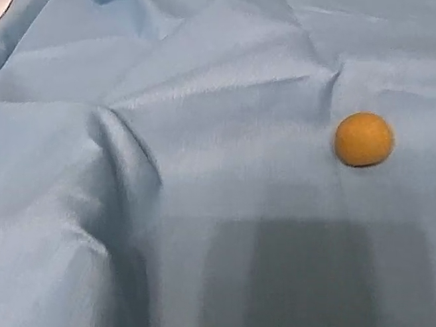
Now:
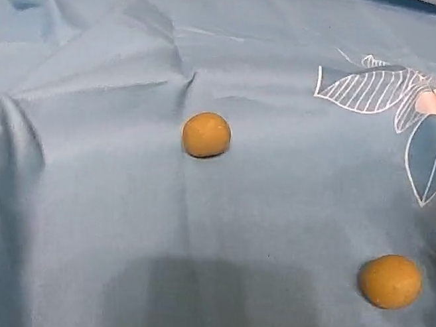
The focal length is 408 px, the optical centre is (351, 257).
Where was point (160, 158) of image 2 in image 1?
[311, 172]
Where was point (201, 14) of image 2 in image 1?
out of view
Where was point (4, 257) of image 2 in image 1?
[126, 317]
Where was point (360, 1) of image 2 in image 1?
out of view
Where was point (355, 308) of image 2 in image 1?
out of view
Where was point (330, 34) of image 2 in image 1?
out of view
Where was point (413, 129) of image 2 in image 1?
out of view
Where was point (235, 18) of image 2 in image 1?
out of view
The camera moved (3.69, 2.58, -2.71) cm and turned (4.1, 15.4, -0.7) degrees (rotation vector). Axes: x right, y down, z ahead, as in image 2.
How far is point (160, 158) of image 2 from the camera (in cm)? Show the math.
Match in image 1: (311, 172)
Lens distortion: too large to triangulate
Depth: about 19.6 cm
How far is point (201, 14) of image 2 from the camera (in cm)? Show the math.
Match in image 1: out of view, so can't triangulate
Depth: about 30.1 cm
